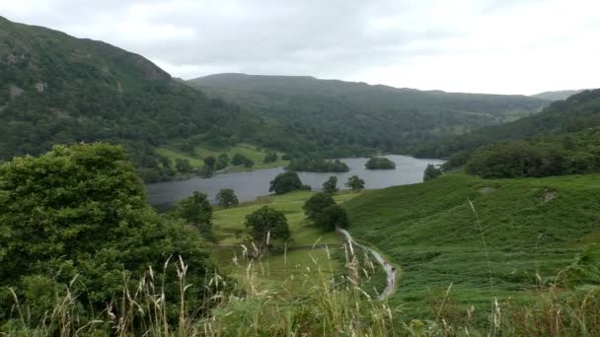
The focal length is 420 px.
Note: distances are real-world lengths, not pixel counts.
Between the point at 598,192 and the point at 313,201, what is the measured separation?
1554 inches

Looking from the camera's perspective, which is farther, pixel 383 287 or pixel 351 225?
pixel 351 225

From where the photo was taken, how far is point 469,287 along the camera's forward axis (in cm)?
2802

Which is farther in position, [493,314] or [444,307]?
[444,307]

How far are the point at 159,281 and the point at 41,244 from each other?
4.21 meters

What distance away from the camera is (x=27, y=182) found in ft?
51.6

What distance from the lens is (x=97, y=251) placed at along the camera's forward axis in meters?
14.8

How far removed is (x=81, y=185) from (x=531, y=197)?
169 ft

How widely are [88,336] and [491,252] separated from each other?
4204cm

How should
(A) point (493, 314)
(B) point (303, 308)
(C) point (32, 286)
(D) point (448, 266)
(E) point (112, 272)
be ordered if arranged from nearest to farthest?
(A) point (493, 314)
(B) point (303, 308)
(C) point (32, 286)
(E) point (112, 272)
(D) point (448, 266)

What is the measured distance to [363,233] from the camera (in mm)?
60875

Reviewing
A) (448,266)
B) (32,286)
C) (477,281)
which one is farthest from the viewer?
(448,266)

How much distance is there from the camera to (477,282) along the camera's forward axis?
30.2 metres

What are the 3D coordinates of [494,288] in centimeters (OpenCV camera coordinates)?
(1140, 701, 2428)

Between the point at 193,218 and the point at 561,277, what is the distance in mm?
63293

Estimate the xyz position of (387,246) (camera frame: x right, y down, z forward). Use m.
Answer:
(11.07, 9.94, 52.59)

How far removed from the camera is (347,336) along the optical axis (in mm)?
3961

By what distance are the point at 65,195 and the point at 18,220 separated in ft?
5.79

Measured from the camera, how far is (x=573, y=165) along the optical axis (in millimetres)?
69875

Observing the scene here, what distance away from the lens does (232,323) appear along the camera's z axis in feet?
15.0

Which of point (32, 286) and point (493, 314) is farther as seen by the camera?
point (32, 286)

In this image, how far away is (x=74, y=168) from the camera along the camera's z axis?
1686cm

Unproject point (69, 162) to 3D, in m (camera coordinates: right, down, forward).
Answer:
(-9.23, -0.26, 16.62)
